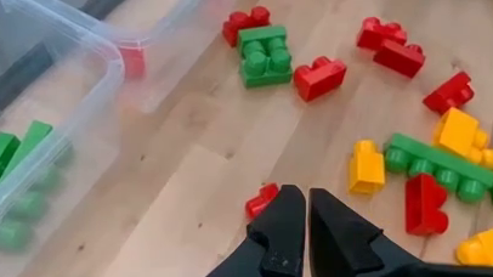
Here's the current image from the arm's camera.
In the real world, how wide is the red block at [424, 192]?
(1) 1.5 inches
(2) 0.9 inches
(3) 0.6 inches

(1) 1.5 inches

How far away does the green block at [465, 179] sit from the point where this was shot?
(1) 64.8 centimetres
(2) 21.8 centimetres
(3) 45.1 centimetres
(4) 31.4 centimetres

(3) 45.1 centimetres

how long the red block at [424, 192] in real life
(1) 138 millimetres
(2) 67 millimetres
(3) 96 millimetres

(2) 67 millimetres

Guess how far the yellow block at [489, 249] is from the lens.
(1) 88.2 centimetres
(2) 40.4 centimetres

(2) 40.4 centimetres

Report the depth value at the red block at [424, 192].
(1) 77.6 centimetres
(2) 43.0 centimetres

(2) 43.0 centimetres

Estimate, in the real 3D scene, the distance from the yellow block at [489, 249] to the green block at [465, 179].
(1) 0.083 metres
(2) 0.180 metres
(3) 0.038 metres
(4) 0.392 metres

(1) 0.083 metres

